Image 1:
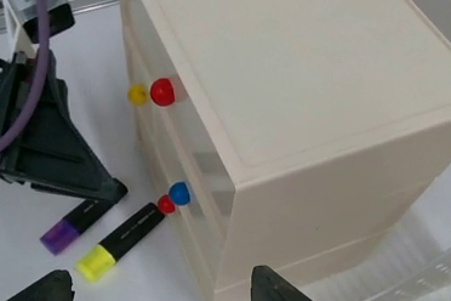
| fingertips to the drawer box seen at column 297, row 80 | 18.2 cm |
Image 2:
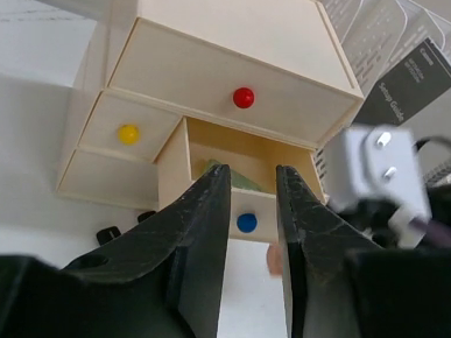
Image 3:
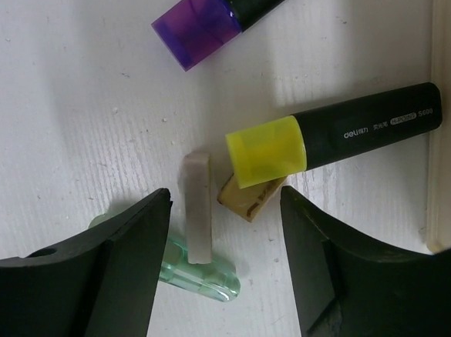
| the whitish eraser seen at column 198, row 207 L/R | left |
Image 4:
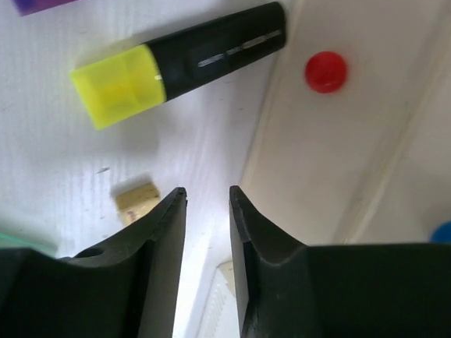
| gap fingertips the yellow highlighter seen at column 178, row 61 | 6.2 cm |
